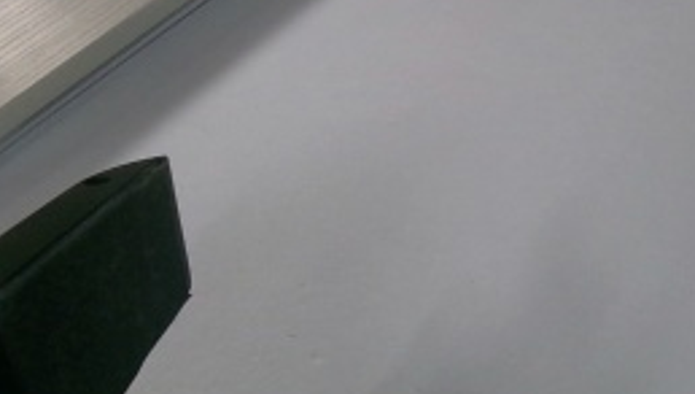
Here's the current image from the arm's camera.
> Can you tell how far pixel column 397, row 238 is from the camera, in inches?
6.8 inches
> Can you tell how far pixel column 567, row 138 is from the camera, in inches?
7.2 inches
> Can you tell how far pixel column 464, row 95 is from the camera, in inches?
7.9 inches
